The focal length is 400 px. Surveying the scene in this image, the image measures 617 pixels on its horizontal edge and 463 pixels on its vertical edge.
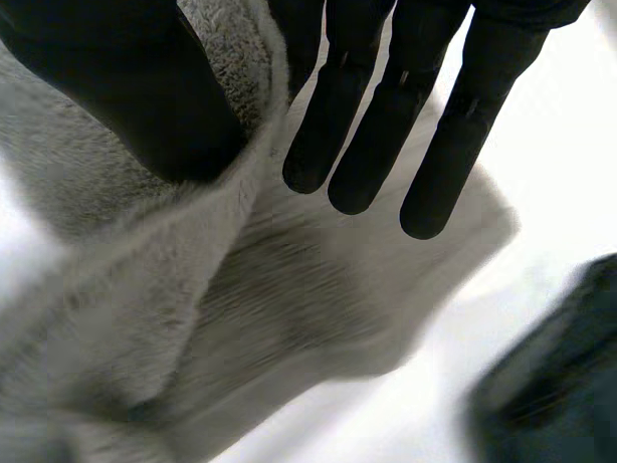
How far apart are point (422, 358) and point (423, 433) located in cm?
3.7

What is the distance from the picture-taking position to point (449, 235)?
25.4 centimetres

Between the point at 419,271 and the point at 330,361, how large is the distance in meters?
0.079

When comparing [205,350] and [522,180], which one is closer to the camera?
[205,350]

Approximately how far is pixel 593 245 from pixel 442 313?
0.191 metres

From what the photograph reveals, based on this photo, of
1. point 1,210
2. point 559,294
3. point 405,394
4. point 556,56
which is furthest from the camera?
point 556,56

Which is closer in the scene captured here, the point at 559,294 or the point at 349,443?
the point at 349,443

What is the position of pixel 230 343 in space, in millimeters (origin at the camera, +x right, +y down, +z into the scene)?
(-34, 50, 175)

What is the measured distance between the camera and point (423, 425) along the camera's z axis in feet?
0.679

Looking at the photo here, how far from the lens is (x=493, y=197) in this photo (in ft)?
0.932

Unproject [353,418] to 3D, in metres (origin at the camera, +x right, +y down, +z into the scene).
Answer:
(0.021, 0.089, 0.190)

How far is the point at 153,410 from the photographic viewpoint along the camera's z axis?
0.156 m

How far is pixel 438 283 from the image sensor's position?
0.239 m

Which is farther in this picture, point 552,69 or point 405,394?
point 552,69

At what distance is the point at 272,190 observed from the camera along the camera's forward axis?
0.205 meters

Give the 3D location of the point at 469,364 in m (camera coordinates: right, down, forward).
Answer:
(0.094, 0.078, 0.234)

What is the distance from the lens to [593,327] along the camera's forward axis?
0.258 m

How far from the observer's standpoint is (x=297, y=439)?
0.574 ft

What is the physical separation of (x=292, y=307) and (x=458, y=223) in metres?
0.132

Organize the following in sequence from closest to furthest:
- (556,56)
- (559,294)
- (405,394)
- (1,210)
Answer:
1. (1,210)
2. (405,394)
3. (559,294)
4. (556,56)

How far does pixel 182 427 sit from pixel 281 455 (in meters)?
0.045

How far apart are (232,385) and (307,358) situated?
0.038 metres

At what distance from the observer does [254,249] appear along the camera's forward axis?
0.192 meters
